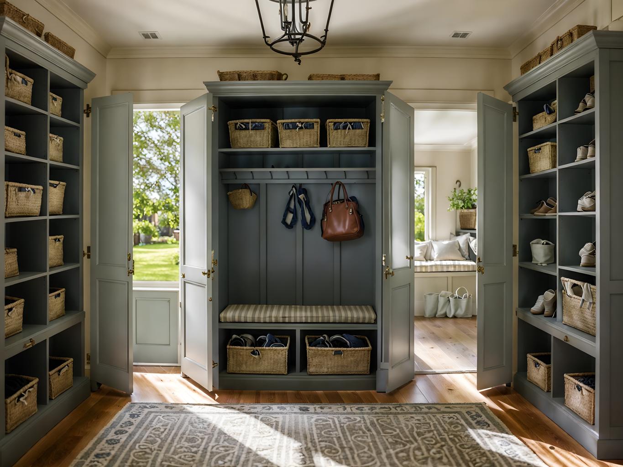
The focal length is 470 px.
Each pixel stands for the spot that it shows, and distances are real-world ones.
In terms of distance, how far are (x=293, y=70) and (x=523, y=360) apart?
3.10 meters

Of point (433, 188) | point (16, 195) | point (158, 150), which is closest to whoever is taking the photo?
point (16, 195)

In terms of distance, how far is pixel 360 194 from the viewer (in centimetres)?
411

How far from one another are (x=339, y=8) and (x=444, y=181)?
202 inches

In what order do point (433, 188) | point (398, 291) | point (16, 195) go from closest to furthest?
point (16, 195)
point (398, 291)
point (433, 188)

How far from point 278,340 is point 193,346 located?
2.29 ft

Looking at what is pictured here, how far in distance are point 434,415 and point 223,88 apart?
2845mm

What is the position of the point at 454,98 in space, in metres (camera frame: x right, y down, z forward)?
(1.25, -1.19, 4.16)

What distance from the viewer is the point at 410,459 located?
104 inches

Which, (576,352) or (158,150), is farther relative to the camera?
(158,150)

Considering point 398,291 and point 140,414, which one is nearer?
point 140,414

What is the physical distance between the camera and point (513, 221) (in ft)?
12.8

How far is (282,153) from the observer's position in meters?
4.11

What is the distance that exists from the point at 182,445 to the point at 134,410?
0.70 metres

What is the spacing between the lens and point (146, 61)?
4.14m

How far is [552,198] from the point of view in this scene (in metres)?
3.68

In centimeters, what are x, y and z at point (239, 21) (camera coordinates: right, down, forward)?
(-55, -162, 359)

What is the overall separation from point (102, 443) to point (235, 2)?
3.00 metres

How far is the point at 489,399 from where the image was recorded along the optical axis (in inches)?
142

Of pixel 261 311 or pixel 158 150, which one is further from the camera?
pixel 158 150

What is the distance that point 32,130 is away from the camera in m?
3.05

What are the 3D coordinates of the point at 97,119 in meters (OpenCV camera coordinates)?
(-1.64, -0.87, 3.55)

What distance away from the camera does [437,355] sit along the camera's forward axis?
4.67 meters
